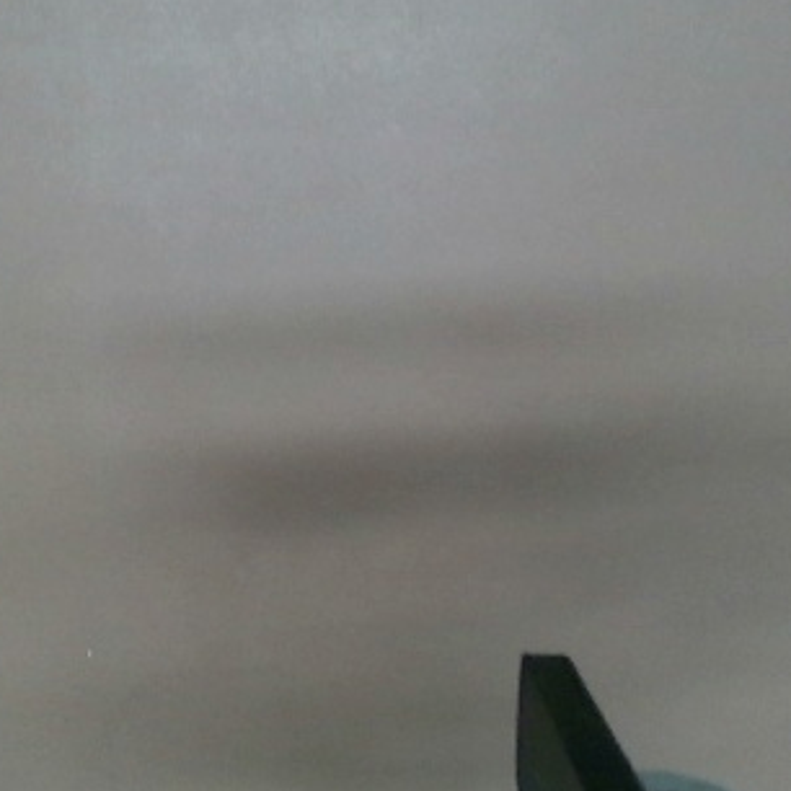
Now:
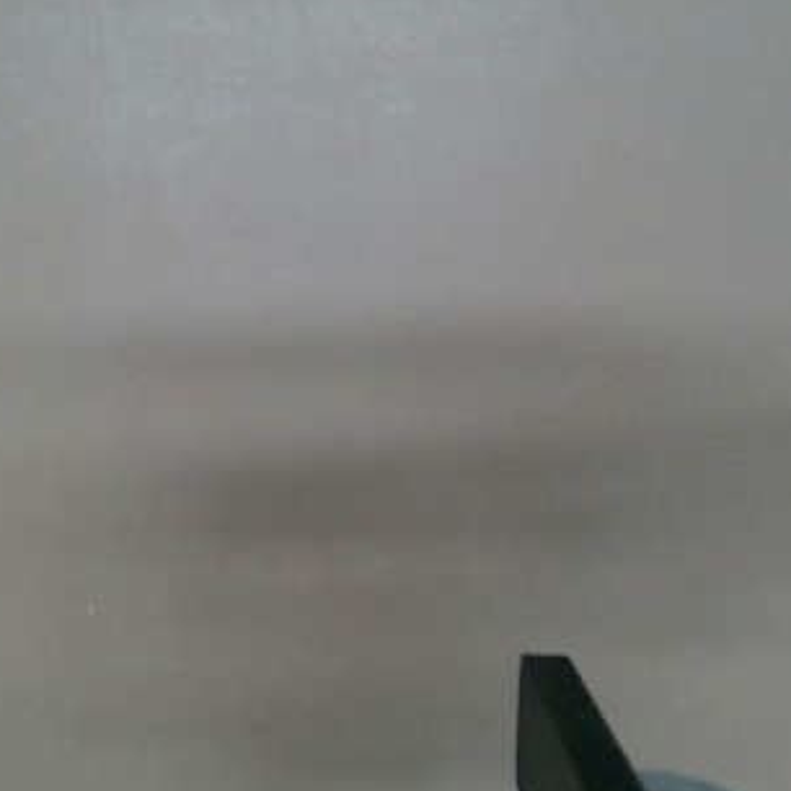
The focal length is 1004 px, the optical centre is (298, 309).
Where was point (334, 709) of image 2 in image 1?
[341, 749]
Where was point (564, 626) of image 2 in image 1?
[575, 660]
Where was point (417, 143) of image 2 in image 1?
[409, 169]
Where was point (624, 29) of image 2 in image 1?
[621, 46]
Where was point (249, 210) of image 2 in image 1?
[238, 243]
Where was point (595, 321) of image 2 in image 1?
[599, 348]
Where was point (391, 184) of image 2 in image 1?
[384, 213]
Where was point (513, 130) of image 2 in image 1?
[508, 153]
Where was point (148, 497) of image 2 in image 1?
[145, 538]
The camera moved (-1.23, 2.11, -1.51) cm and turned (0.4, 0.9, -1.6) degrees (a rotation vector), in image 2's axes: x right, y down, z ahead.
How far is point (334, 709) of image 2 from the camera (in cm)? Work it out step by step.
Match in image 1: (341, 749)
Lens distortion: small
Corrected for the turn = (341, 749) rotated by (-0.4, -0.9, 1.6) degrees = (313, 758)
Disparity in y = 758 - 709 = 49 px
Pixels from centre = 758 - 309 = 449 px
Depth = (focal length × move down - pixels from centre × move ahead) / disparity = (1004 × 2.11 - 449 × (-1.51)) / 49 = (2118.44 - (-677.99)) / 49 = 2796.43 / 49 = 57.1 cm
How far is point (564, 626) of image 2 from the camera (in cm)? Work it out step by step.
Match in image 1: (575, 660)
Lens distortion: small
Corrected for the turn = (575, 660) rotated by (-0.4, -0.9, 1.6) degrees = (549, 674)
Disparity in y = 674 - 626 = 48 px
Pixels from centre = 674 - 309 = 365 px
Depth = (focal length × move down - pixels from centre × move ahead) / disparity = (1004 × 2.11 - 365 × (-1.51)) / 48 = (2118.44 - (-551.15)) / 48 = 2669.59 / 48 = 55.6 cm
